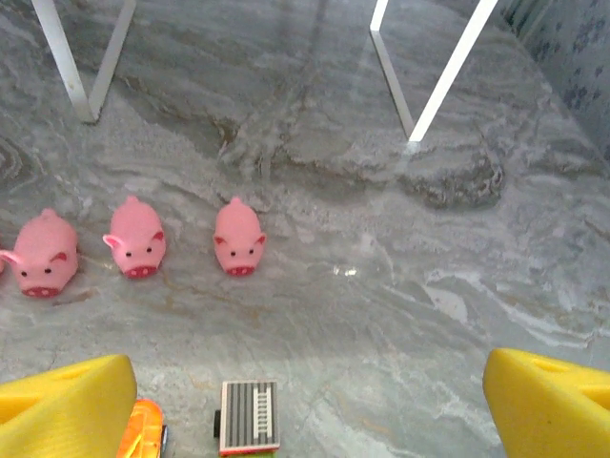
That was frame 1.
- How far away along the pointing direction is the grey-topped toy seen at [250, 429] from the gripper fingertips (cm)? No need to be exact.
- 4 centimeters
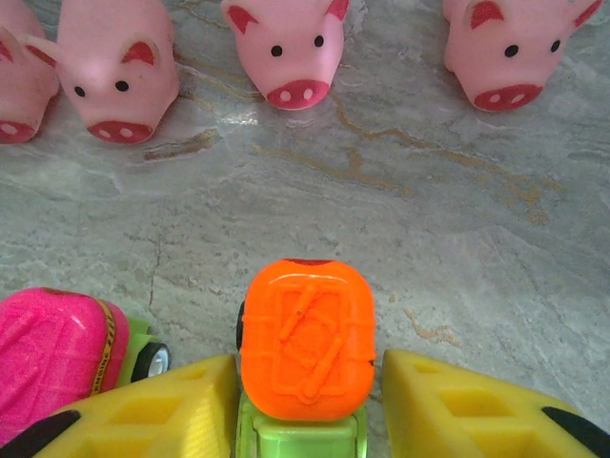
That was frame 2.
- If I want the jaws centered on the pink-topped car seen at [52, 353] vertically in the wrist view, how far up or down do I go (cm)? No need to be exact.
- Up by 2 centimeters
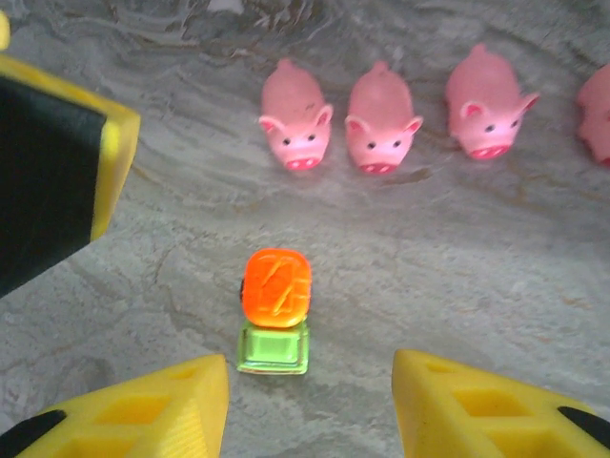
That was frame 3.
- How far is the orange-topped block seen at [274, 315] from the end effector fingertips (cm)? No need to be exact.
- 4 centimeters
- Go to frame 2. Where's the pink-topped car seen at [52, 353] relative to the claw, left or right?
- Left
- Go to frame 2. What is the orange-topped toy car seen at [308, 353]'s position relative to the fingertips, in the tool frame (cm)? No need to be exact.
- Left by 0 centimeters / up by 2 centimeters / back by 2 centimeters
